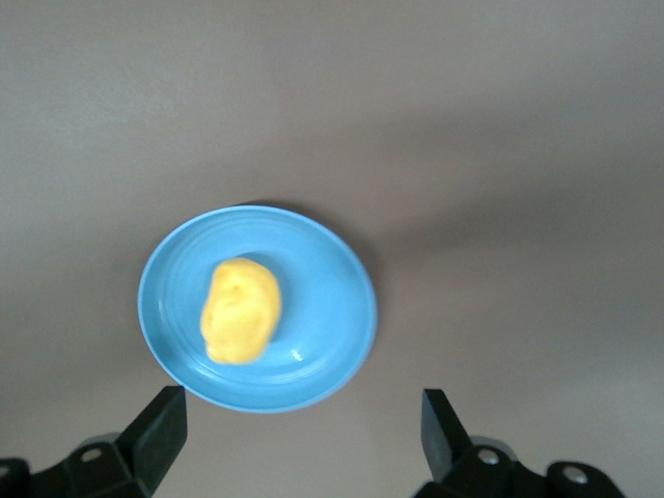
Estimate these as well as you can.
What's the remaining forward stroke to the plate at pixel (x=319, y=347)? Along where the gripper points, the separation between its tips and the plate is 19.7 centimeters.
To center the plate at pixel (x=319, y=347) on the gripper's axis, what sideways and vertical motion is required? The alignment correction needed for the plate at pixel (x=319, y=347) in the end effector's frame is 0.2 centimeters left and 5.1 centimeters down.
